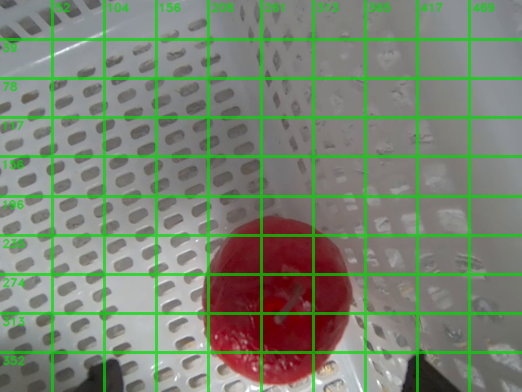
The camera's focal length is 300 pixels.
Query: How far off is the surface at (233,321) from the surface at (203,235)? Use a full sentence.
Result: The distance from the surface at (203,235) to the surface at (233,321) is 5.9 centimeters.
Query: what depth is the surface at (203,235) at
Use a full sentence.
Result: The picture puts the surface at (203,235) at a depth of 15.7 centimeters.
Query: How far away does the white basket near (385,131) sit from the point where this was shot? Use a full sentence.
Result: The depth of the white basket near (385,131) is 8.2 centimeters.
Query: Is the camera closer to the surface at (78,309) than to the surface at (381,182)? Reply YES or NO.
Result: NO.
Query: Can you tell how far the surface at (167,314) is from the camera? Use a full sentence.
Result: The surface at (167,314) appears at a camera distance of 15.5 centimeters.
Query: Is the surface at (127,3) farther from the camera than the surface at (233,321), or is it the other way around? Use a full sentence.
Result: Comparing how far the surface at (127,3) and the surface at (233,321) are from the camera, the farther is the surface at (127,3).
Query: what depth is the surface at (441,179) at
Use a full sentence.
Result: Measured from the camera, the surface at (441,179) is 6.9 centimeters away.
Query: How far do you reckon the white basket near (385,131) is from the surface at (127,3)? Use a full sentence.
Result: The white basket near (385,131) and the surface at (127,3) sit about 14.3 centimeters from each other.
